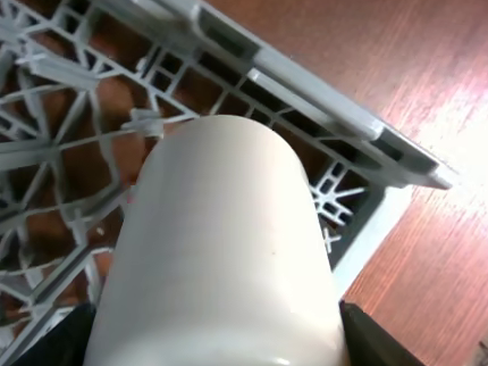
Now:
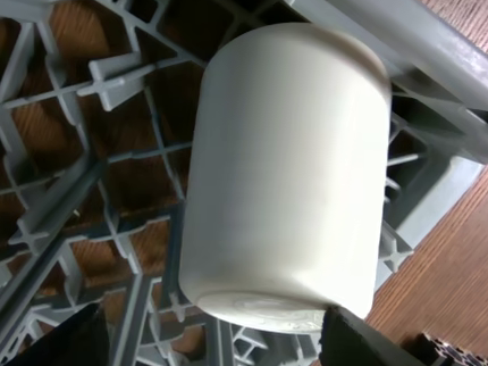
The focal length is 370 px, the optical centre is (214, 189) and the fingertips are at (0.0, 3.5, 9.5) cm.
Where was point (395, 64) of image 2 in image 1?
[323, 117]
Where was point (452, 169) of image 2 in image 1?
[387, 197]
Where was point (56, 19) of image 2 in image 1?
[101, 89]
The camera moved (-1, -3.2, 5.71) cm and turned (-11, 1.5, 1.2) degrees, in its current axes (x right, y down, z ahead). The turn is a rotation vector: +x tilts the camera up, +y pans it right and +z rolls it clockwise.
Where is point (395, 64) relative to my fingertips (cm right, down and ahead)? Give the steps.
Match in image 1: (323, 117)
Lens distortion: small
Without the rotation = (323, 117) rotated by (11, -1.5, -1.2) degrees = (316, 38)
Disparity in x = 316 - 395 = -79 px
Pixels from centre = 316 - 214 = 102 px
Depth = (focal length * move right - pixels from centre * move ahead) / disparity = (370 * (-1) - 102 * 5.71) / (-79) = (-370 - 582.42) / (-79) = -952.42 / (-79) = 12.1 cm
Right of the camera = (x - centre x) * depth / focal length = (395 - 214) * 12.1 / 370 = 5.9 cm
Down from the camera = (y - centre y) * depth / focal length = (64 - 189) * 12.1 / 370 = -4.1 cm
Offset = (right, down, depth) - fingertips = (5.9, -4.1, 12.1) - (0.0, 3.5, 9.5) = (5.9, -7.6, 2.6) cm
Would the fingertips close on that exact spot? no
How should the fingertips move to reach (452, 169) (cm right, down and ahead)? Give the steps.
Match in image 1: (387, 197)
Lens distortion: small
Without the rotation = (387, 197) rotated by (11, -1.5, -1.2) degrees = (377, 122)
Disparity in x = 377 - 452 = -75 px
Pixels from centre = 377 - 214 = 163 px
Depth = (focal length * move right - pixels from centre * move ahead) / disparity = (370 * (-1) - 163 * 5.71) / (-75) = (-370 - 930.73) / (-75) = -1300.73 / (-75) = 17.3 cm
Right of the camera = (x - centre x) * depth / focal length = (452 - 214) * 17.3 / 370 = 11.1 cm
Down from the camera = (y - centre y) * depth / focal length = (169 - 189) * 17.3 / 370 = -0.9 cm
Offset = (right, down, depth) - fingertips = (11.1, -0.9, 17.3) - (0.0, 3.5, 9.5) = (11.1, -4.4, 7.8) cm
Would the fingertips close on that exact spot? no
